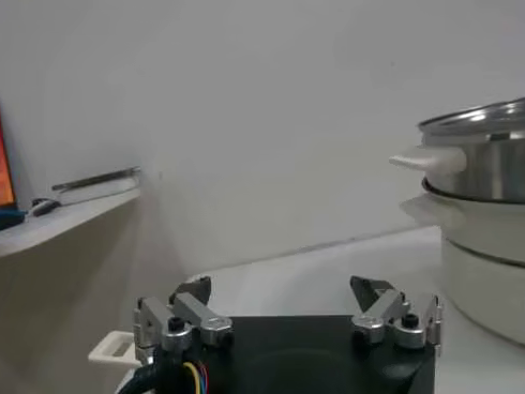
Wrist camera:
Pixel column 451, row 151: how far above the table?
roughly 0.197 metres
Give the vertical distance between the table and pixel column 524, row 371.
roughly 0.000 metres
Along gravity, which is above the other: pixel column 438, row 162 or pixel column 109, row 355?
pixel column 438, row 162
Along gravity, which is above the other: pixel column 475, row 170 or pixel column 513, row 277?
pixel column 475, row 170
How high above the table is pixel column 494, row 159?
roughly 0.187 metres
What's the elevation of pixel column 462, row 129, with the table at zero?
roughly 0.215 metres
